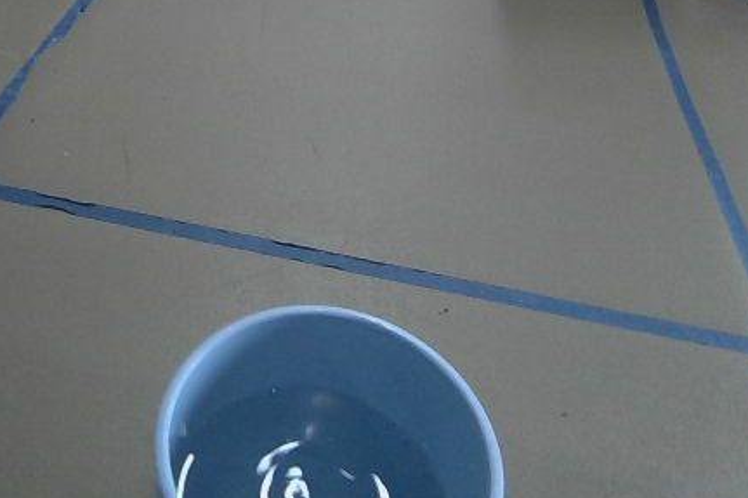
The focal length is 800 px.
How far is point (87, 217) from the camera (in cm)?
37.5
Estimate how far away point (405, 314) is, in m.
0.353
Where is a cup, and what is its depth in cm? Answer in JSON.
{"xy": [332, 467], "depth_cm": 22.7}
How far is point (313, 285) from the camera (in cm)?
36.0
